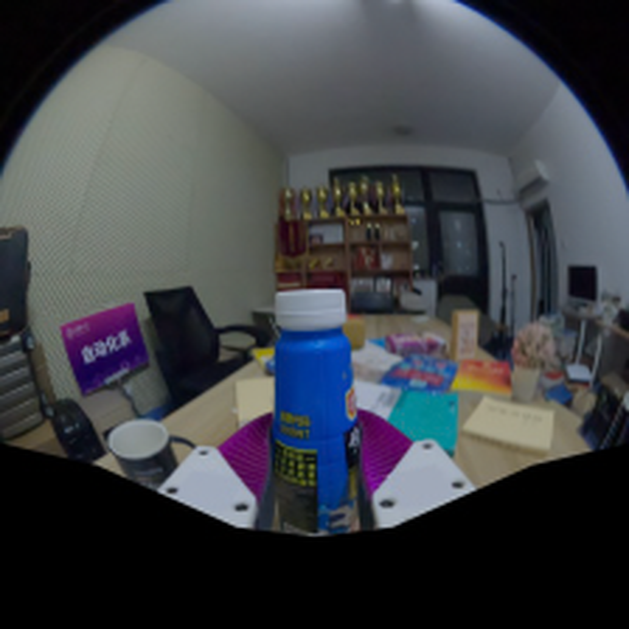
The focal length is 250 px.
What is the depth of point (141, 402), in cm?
128.7
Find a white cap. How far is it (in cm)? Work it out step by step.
Position in the image: (299, 310)
Edges: (310, 290), (310, 329)
Apparent size = 329 - 290 = 39 px
Actual size ≈ 1.6 cm
Depth = focal length · actual size / apparent size = 250 · 1.6 / 39 = 10.3 cm
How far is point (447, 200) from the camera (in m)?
2.916
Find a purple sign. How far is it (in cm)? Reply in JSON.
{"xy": [113, 355], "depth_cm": 107.0}
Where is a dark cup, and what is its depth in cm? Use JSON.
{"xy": [141, 447], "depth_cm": 20.1}
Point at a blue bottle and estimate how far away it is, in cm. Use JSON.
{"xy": [315, 436], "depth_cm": 9.8}
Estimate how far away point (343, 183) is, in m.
3.276
